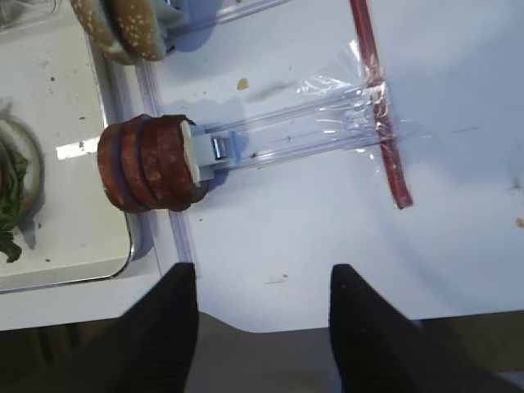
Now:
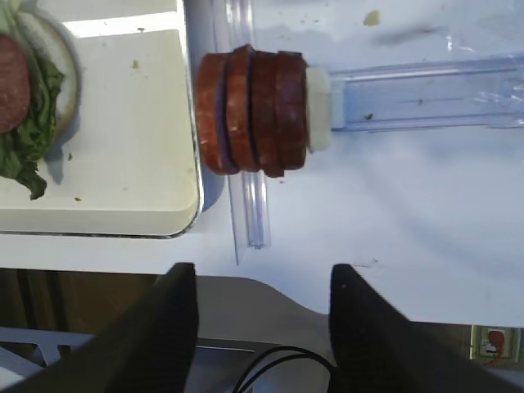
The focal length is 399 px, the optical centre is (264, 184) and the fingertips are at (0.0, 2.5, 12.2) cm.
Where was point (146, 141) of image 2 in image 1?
[93, 204]
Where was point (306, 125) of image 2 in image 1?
[186, 165]
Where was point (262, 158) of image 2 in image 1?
[158, 194]
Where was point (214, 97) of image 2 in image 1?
[109, 152]
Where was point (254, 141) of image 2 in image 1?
[147, 182]
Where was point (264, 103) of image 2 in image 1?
[149, 152]
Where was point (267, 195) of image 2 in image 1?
[192, 233]
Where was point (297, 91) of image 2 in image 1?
[174, 140]
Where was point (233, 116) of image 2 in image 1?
[127, 165]
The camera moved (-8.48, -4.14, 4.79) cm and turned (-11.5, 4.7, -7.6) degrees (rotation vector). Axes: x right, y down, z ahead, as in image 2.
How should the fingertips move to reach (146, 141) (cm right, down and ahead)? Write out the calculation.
In image 1: (93, 204)
Lens distortion: small
With the camera's turn undone = (93, 204) rotated by (11.5, -4.7, 7.6) degrees = (54, 96)
Parallax in x = 54 − 146 = -92 px
Pixels from centre = 54 − 264 = -210 px
Depth = (focal length × move right − pixels from centre × move ahead) / parallax = (399 × (-8.48) − (-210) × 4.79) / (-92) = (-3383.52 − (-1005.9)) / (-92) = -2377.62 / (-92) = 25.8 cm
Right of the camera = (x − centre x) × depth / focal length = (146 − 264) × 25.8 / 399 = -7.6 cm
Down from the camera = (y − centre y) × depth / focal length = (141 − 184) × 25.8 / 399 = -2.8 cm
Offset = (right, down, depth) − fingertips = (-7.6, -2.8, 25.8) − (0.0, 2.5, 12.2) = (-7.6, -5.3, 13.6) cm
Is that point where the fingertips would close? no
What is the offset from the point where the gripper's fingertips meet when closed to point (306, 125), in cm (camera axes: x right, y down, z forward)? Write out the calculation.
In image 1: (186, 165)
Lens distortion: small
With the camera's turn undone = (186, 165) rotated by (11.5, -4.7, 7.6) degrees = (157, 69)
Parallax in x = 157 − 306 = -149 px
Pixels from centre = 157 − 264 = -107 px
Depth = (focal length × move right − pixels from centre × move ahead) / parallax = (399 × (-8.48) − (-107) × 4.79) / (-149) = (-3383.52 − (-512.53)) / (-149) = -2870.99 / (-149) = 19.3 cm
Right of the camera = (x − centre x) × depth / focal length = (306 − 264) × 19.3 / 399 = 2.0 cm
Down from the camera = (y − centre y) × depth / focal length = (125 − 184) × 19.3 / 399 = -2.9 cm
Offset = (right, down, depth) − fingertips = (2.0, -2.9, 19.3) − (0.0, 2.5, 12.2) = (2.0, -5.4, 7.1) cm
Is that point where the fingertips would close? no
